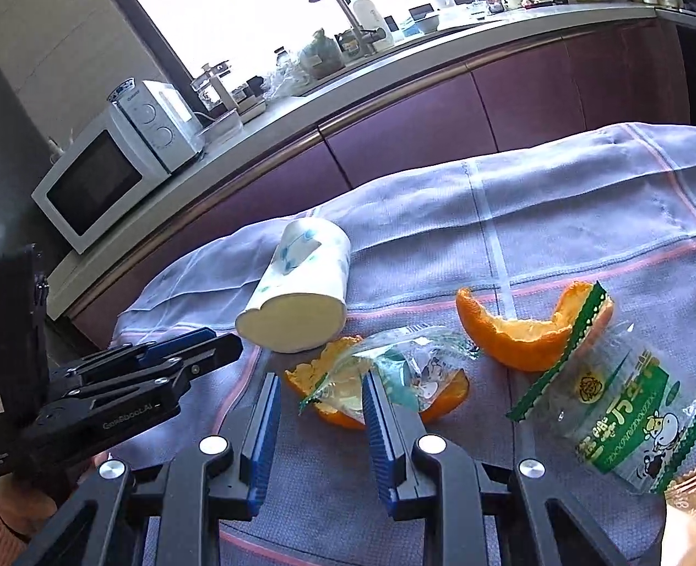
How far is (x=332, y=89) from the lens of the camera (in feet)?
1.780

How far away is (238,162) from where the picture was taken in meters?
0.558

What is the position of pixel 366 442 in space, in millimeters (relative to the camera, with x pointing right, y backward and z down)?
(10, -151, 77)

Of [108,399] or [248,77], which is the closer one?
[108,399]

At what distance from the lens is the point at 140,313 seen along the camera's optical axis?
37.3 centimetres

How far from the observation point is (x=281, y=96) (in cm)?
93.6

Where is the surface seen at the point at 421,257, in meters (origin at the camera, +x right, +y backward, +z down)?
(0.051, -0.232, -0.018)

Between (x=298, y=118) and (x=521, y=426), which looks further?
(x=298, y=118)

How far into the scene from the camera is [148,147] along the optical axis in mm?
660

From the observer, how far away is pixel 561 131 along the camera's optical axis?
0.669 meters

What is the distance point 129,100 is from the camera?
1.928 ft

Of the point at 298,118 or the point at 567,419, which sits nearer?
the point at 567,419

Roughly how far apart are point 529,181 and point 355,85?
0.435 m

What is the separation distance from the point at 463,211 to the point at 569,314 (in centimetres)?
12.6

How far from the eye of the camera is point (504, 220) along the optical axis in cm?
21.6

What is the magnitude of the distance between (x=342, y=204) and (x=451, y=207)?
111mm

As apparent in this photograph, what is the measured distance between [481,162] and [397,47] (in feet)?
3.039
